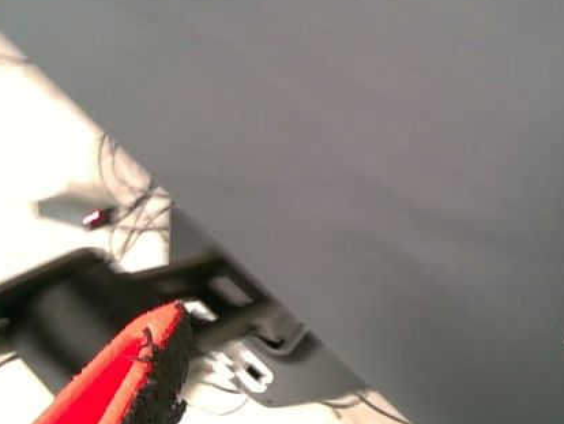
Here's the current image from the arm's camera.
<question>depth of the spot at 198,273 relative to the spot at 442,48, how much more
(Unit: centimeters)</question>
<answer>57.9 cm</answer>
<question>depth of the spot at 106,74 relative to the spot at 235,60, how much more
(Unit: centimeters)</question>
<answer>3.1 cm</answer>
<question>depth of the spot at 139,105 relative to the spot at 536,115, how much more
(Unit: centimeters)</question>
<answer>7.3 cm</answer>
